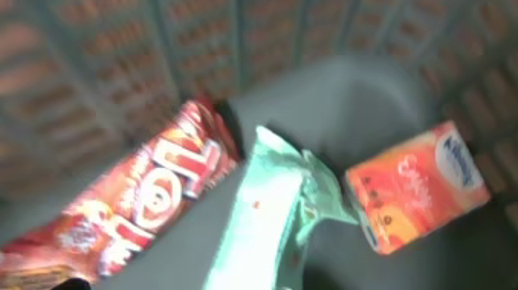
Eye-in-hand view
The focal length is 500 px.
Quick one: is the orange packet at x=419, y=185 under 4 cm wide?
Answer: No
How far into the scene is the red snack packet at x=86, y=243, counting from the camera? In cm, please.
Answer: 26.1 cm
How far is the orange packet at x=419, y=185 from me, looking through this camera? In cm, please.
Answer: 27.8 cm
